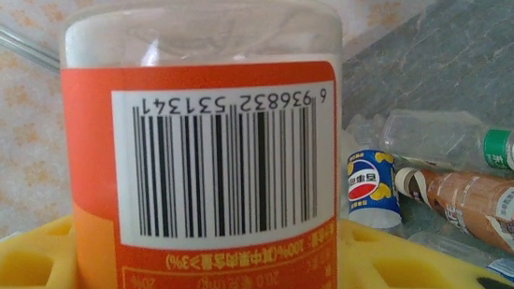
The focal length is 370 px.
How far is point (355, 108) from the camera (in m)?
0.60
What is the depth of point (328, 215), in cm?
6.4
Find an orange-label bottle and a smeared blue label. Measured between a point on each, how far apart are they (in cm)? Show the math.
Orange-label bottle: at (203, 166), depth ≈ 5.5 cm
Smeared blue label: at (371, 187), depth ≈ 42.1 cm
Difference in the image plane ≈ 20.2 cm
Depth difference = 42.1 − 5.5 = 36.6 cm
Distance = √(difference in the image plane² + depth difference²) = √(20.2² + 36.6²) = 41.8 cm
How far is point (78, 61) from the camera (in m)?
0.06
